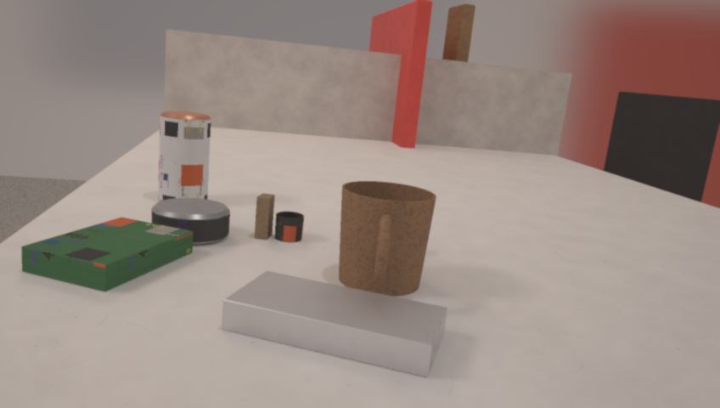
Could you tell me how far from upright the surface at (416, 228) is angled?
about 3 degrees
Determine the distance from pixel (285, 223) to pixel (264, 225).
about 0.025 metres
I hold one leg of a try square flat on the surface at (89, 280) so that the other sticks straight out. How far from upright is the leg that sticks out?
about 90 degrees
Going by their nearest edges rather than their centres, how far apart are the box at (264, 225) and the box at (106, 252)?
about 0.089 metres
